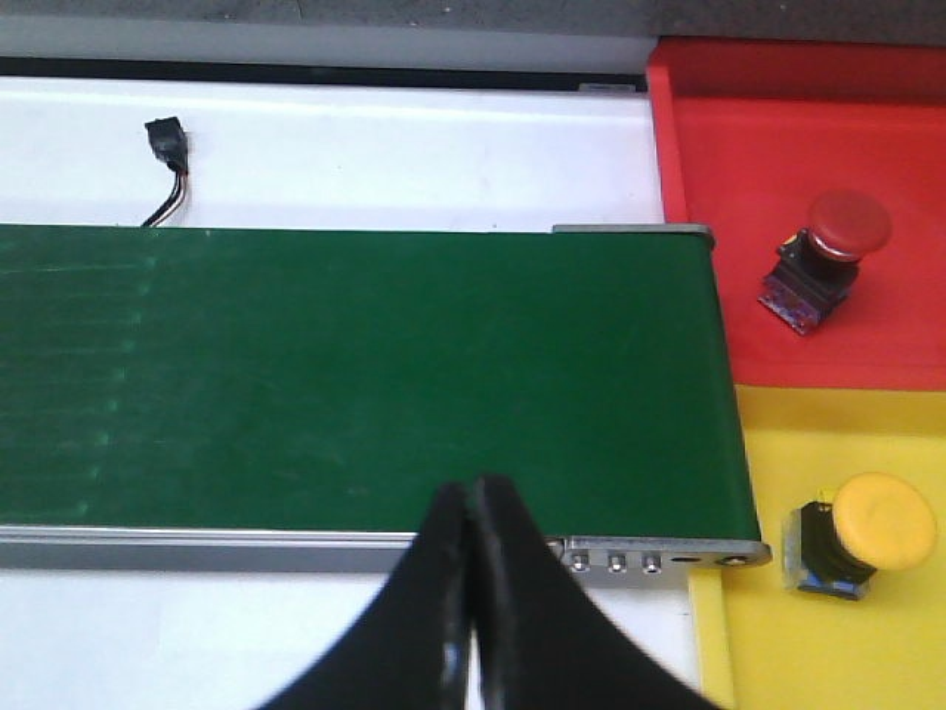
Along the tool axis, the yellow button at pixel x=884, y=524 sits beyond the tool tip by 137 mm.
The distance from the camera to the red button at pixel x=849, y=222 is 348 mm.
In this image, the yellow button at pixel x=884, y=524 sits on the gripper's right.
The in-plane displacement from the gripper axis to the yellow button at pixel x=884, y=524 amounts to 153 mm right and 92 mm down.
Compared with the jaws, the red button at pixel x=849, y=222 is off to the right.
